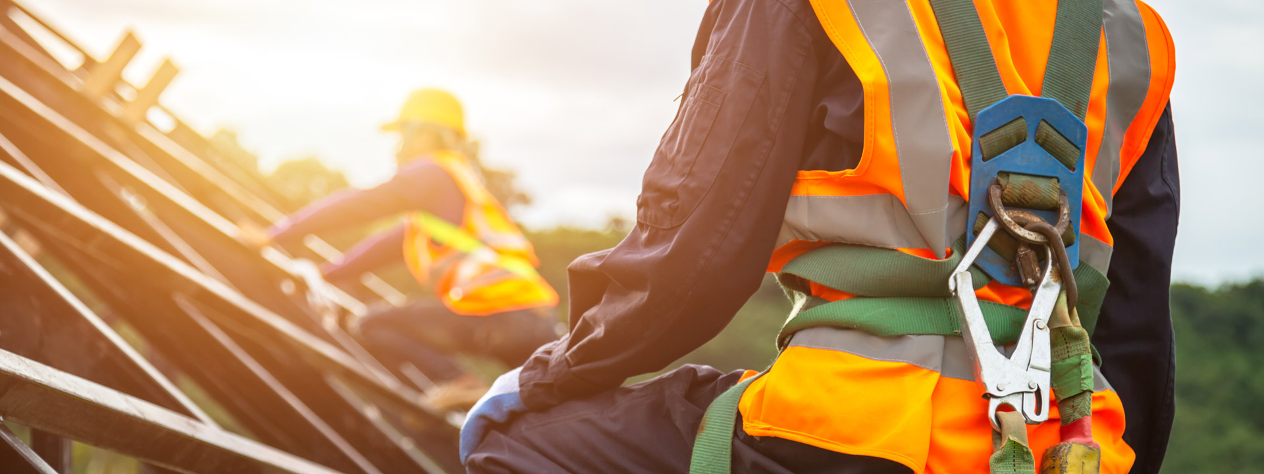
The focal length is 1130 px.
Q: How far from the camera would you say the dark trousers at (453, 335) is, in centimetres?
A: 361 cm
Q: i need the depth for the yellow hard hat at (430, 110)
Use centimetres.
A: 377 cm
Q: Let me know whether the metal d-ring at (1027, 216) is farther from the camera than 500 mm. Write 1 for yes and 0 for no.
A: 1
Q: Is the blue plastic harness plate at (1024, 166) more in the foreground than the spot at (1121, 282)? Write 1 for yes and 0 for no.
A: 1
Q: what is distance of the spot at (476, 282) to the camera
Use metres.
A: 3.44 m
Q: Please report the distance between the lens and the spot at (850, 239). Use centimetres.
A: 120 cm
